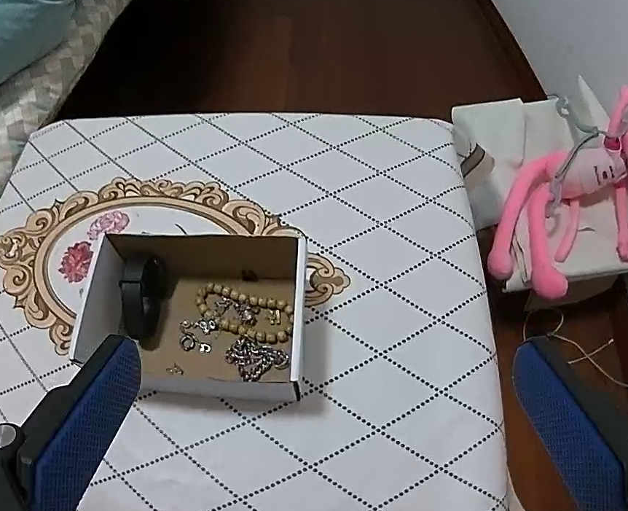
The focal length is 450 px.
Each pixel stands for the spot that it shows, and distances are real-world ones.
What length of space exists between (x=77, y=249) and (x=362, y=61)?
1107 mm

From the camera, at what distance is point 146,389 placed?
1.208 ft

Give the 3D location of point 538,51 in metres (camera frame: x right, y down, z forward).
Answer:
(0.653, -0.580, 1.091)

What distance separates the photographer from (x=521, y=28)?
3.864 feet

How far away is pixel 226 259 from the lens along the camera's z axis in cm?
39.6

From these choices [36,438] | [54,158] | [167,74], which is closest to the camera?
[36,438]

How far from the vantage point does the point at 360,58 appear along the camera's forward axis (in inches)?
50.88

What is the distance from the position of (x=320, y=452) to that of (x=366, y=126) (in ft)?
1.207

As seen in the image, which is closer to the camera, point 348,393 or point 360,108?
point 348,393

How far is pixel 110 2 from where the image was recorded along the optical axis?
2.514 feet

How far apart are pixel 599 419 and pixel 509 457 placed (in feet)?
2.688

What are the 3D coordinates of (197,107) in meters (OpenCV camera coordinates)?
(-0.332, -0.410, 1.187)

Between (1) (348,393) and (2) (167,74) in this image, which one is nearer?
(1) (348,393)

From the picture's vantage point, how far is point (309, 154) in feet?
1.639

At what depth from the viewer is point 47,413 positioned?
7.5 cm

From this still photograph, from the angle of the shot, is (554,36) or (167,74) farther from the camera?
(167,74)

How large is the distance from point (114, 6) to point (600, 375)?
128.1cm

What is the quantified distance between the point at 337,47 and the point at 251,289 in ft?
3.770

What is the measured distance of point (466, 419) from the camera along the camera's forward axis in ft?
1.157

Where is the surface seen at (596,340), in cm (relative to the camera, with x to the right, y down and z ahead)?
(59.9, 19.6, 81.5)

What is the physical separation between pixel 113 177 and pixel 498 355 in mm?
749

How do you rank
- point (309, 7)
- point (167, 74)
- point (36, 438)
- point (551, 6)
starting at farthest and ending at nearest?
1. point (309, 7)
2. point (167, 74)
3. point (551, 6)
4. point (36, 438)

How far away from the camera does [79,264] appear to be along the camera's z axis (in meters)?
0.430
